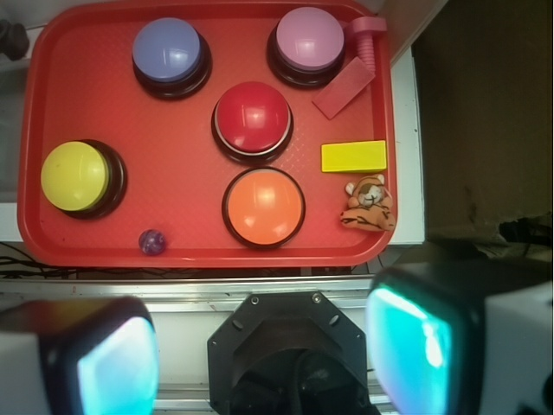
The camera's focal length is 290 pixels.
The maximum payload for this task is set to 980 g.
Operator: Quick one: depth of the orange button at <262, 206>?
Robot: ~283 mm.
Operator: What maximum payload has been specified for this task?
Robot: The maximum payload specified for this task is 980 g.
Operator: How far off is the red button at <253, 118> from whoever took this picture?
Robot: ~286 mm.
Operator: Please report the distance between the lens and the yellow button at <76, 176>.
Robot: ~274 mm.
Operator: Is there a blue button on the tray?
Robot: Yes, there is a blue button on the tray.
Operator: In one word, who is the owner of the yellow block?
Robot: Unknown
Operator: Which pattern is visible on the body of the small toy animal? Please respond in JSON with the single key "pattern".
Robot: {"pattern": "stripes"}
